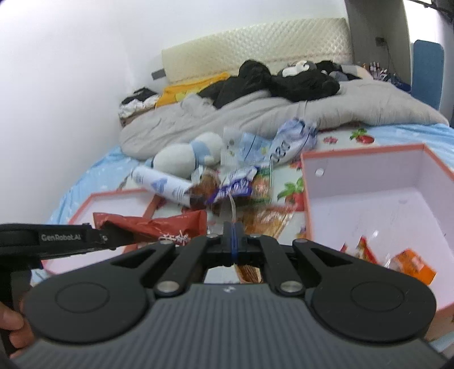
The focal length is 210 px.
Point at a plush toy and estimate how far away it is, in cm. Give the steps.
Pixel: (178, 159)
Edges: (156, 169), (222, 146)
Size in the image = sqrt((222 - 156)^2 + (169 - 146)^2) = 70 px
Real size: about 20.6 cm
Depth = focal length * real size / size in the image = 210 * 20.6 / 70 = 61.8 cm
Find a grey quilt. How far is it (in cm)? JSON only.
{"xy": [374, 103], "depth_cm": 62.0}
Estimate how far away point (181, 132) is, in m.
0.787
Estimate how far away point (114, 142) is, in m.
1.747
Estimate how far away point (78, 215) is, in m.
0.569
